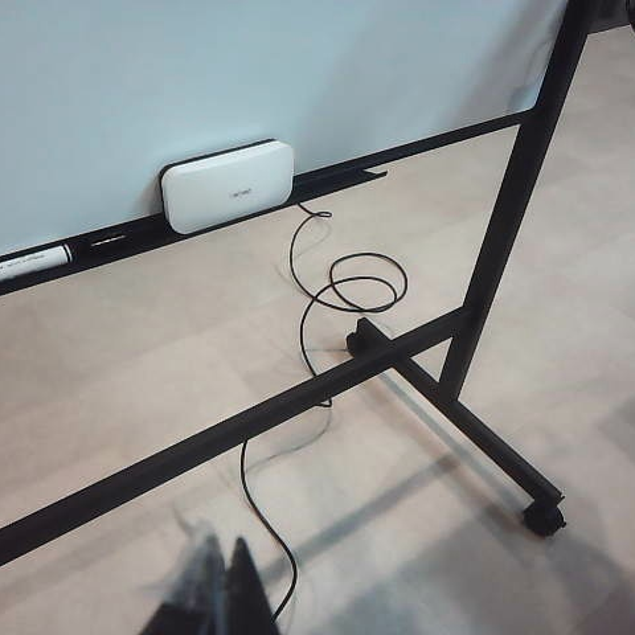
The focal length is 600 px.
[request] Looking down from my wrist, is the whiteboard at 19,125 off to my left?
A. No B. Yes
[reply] B
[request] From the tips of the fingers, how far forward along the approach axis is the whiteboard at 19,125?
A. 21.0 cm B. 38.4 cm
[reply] B
